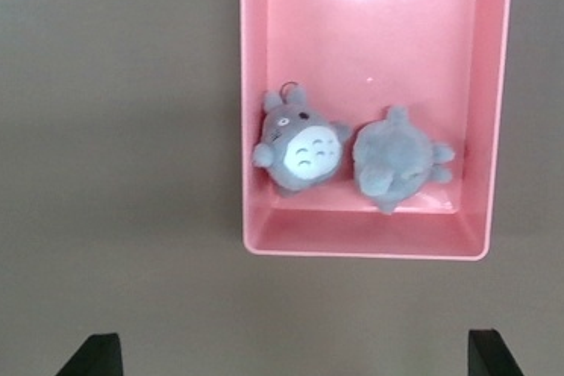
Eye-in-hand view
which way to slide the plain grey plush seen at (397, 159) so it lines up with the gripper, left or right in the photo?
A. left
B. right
A. left

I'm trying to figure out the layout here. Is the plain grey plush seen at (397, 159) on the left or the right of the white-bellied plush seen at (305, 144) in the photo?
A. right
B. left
A. right

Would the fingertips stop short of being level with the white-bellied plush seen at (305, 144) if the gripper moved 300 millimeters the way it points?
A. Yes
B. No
A. Yes

